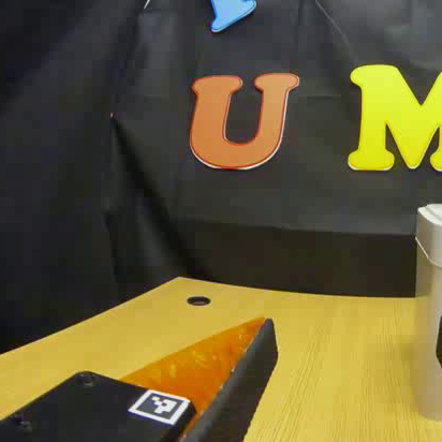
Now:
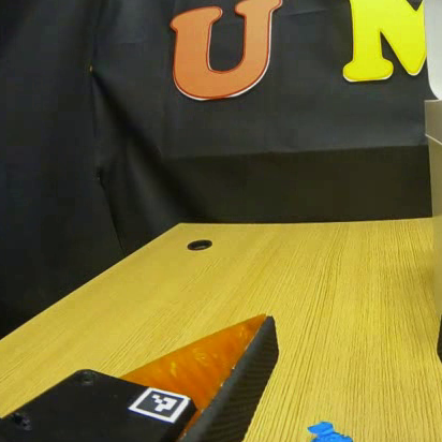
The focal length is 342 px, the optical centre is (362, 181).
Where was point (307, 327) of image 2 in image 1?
[296, 382]
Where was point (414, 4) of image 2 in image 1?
[420, 99]
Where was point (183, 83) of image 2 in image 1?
[199, 148]
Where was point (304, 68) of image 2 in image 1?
[312, 151]
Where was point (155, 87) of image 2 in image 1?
[171, 145]
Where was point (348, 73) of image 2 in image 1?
[352, 161]
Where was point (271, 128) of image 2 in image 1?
[277, 203]
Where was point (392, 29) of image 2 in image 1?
[397, 122]
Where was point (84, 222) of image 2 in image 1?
[85, 261]
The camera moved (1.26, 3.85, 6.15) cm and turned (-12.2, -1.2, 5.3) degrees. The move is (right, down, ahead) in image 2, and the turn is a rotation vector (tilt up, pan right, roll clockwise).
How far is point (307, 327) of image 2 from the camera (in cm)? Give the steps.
Same point in image 1: (296, 382)
Lens distortion: too large to triangulate
Depth by eye: about 36.0 cm
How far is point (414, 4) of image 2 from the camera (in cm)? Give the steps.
Same point in image 1: (420, 99)
Lens distortion: too large to triangulate
Depth by eye: about 67.2 cm
